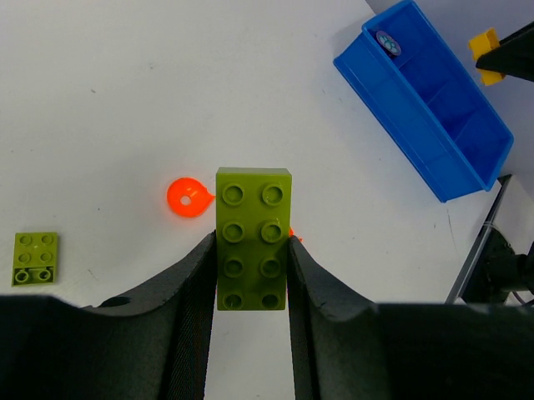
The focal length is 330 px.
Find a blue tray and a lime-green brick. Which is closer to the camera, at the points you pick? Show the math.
Blue tray: pixel (414, 72), depth ~ 67.8 cm
Lime-green brick: pixel (253, 195), depth ~ 13.4 cm
Compare the depths: 13.4 < 67.8
Answer: lime-green brick
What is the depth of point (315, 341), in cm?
6.3
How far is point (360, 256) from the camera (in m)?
0.48
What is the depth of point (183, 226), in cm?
37.5
